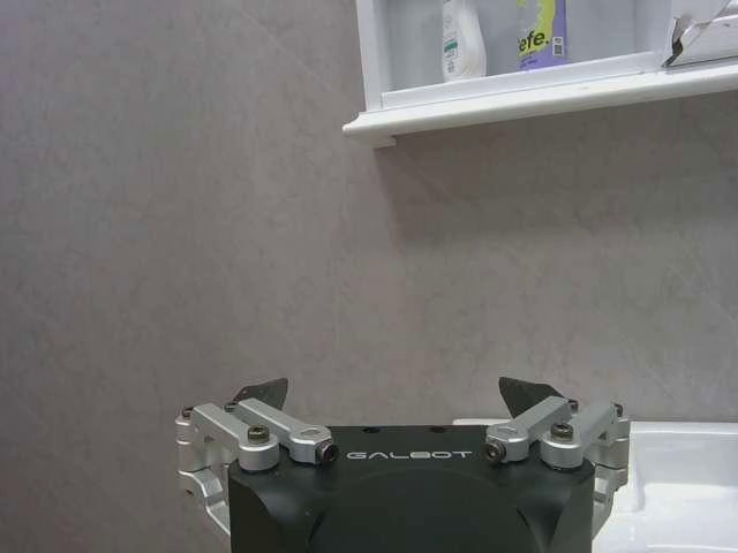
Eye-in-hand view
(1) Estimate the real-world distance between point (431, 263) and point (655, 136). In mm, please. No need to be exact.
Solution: 291 millimeters
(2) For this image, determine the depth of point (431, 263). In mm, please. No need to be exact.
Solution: 591 millimeters
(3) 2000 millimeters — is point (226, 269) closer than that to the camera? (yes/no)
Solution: yes
